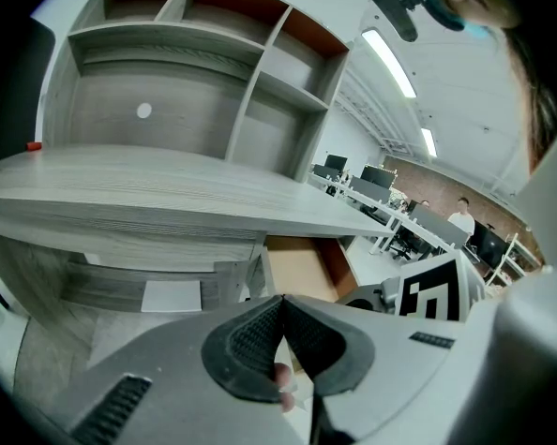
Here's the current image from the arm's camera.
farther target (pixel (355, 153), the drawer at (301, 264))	Pixel (355, 153)
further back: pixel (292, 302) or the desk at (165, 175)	The desk at (165, 175)
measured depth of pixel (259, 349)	70 millimeters
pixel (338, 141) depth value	3415 millimeters
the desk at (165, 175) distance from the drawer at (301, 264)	270 millimeters
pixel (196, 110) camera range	344 millimeters
